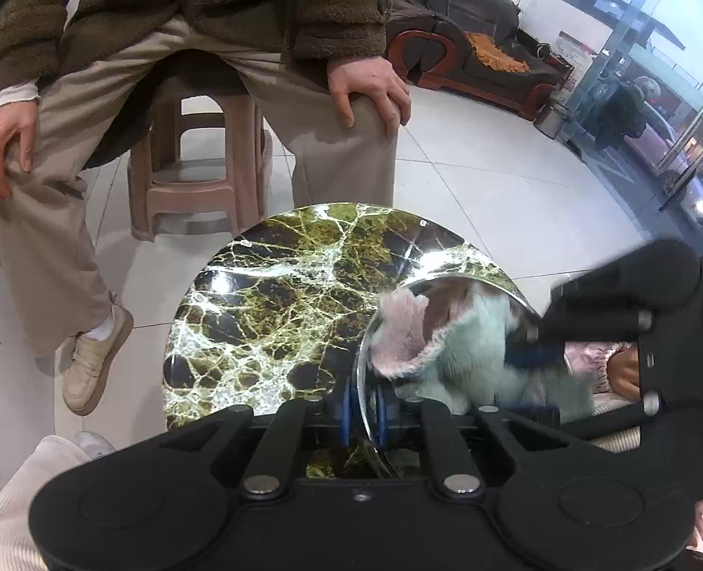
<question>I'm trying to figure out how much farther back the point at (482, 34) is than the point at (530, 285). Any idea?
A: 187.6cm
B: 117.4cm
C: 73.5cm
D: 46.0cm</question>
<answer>C</answer>
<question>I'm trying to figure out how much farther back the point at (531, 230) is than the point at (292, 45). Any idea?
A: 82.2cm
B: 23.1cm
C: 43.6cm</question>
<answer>A</answer>
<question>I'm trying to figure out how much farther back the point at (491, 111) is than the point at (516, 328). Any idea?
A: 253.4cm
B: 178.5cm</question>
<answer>B</answer>
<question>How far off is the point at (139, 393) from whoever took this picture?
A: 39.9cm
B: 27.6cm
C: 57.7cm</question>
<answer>C</answer>
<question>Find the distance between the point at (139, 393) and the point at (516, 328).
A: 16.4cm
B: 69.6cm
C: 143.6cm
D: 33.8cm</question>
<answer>B</answer>
